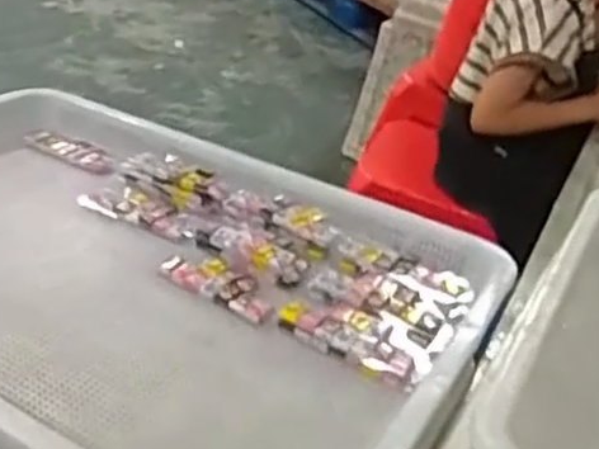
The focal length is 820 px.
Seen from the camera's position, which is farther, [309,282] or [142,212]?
[142,212]

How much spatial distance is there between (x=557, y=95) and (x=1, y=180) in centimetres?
97.8

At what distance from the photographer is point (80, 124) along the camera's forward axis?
3.439 feet

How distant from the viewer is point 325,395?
0.692 meters

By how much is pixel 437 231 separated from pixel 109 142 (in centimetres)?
43.4

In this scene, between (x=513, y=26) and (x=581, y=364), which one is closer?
(x=581, y=364)

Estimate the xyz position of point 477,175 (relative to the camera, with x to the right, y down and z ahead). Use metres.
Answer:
(0.316, -0.085, 1.549)

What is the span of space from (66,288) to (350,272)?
0.902 ft

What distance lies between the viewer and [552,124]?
4.860 feet

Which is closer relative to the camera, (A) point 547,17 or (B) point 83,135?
(B) point 83,135

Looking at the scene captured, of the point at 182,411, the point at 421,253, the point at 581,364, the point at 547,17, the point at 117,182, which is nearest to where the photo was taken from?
the point at 182,411

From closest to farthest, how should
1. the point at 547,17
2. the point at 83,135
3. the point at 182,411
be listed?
the point at 182,411 < the point at 83,135 < the point at 547,17

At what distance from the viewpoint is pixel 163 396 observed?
27.09 inches

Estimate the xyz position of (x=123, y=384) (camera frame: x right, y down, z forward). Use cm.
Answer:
(-15.1, 13.8, 69.2)

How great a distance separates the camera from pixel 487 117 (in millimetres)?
1508

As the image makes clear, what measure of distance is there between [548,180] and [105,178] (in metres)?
0.832

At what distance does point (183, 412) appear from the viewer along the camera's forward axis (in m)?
0.673

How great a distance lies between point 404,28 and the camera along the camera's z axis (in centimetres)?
270.6

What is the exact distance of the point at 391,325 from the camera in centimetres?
76.0

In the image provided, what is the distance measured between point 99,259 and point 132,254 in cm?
3.5

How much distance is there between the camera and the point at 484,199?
1.541 meters

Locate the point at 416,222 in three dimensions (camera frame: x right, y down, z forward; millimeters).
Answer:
(119, -1, 874)

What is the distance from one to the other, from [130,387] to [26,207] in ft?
0.858
